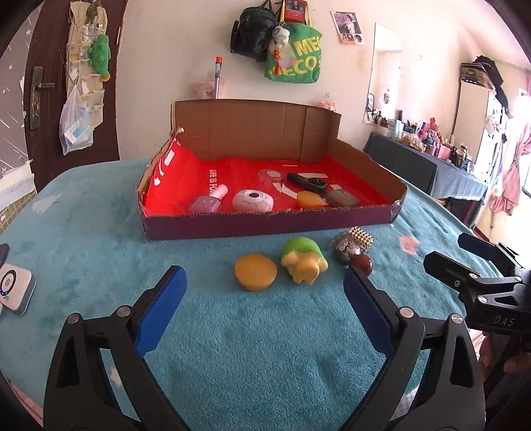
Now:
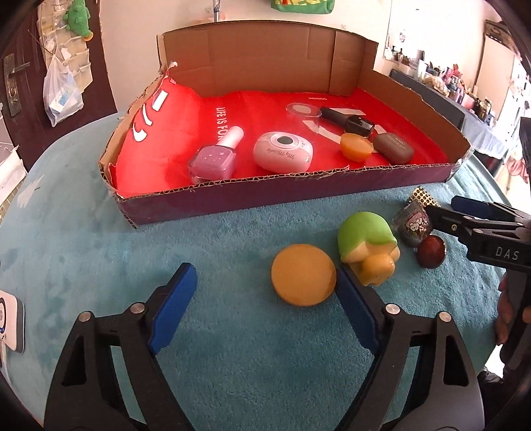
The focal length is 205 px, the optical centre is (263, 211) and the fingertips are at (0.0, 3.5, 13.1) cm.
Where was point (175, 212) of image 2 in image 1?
[178, 234]
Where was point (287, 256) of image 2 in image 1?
[245, 259]
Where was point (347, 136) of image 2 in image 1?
[301, 193]
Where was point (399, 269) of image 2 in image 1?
[331, 277]
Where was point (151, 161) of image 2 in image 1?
[163, 201]
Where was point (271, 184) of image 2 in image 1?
[240, 219]
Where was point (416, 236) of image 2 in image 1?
[345, 255]
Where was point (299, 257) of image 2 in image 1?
[253, 260]
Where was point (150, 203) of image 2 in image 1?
[163, 224]
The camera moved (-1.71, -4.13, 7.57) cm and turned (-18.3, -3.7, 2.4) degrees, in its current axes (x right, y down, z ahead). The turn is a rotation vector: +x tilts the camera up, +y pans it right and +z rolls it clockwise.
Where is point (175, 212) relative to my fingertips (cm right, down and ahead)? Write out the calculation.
Same point in image 1: (178, 234)
Lens distortion: small
Without the rotation = (178, 234) rotated by (18.3, 3.7, -2.4) degrees = (192, 171)
Parallax in y = 171 - 212 = -41 px
Pixels from centre = 171 - 211 = -40 px
Depth = (focal length * move down - pixels from centre * move ahead) / parallax = (205 * (-4.13) - (-40) * 7.57) / (-41) = (-846.65 - (-302.8)) / (-41) = -543.85 / (-41) = 13.3 cm
Right of the camera ~ -6.2 cm
Down from the camera ~ 0.0 cm
From the fingertips = (right, down, depth) - fingertips = (-6.2, 0.0, 13.3) - (0.0, 3.5, 13.1) = (-6.2, -3.5, 0.2) cm
Between the fingers? no
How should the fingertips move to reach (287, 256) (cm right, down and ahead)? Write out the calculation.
Same point in image 1: (245, 259)
Lens distortion: small
Without the rotation = (245, 259) rotated by (18.3, 3.7, -2.4) degrees = (259, 193)
Parallax in y = 193 - 256 = -63 px
Pixels from centre = 193 - 211 = -18 px
Depth = (focal length * move down - pixels from centre * move ahead) / parallax = (205 * (-4.13) - (-18) * 7.57) / (-63) = (-846.65 - (-136.26)) / (-63) = -710.39 / (-63) = 11.3 cm
Right of the camera = (x - centre x) * depth / focal length = (287 - 263) * 11.3 / 205 = 1.3 cm
Down from the camera = (y - centre y) * depth / focal length = (256 - 211) * 11.3 / 205 = 2.5 cm
From the fingertips = (right, down, depth) - fingertips = (1.3, 2.5, 11.3) - (0.0, 3.5, 13.1) = (1.3, -1.0, -1.8) cm
Between the fingers? maybe
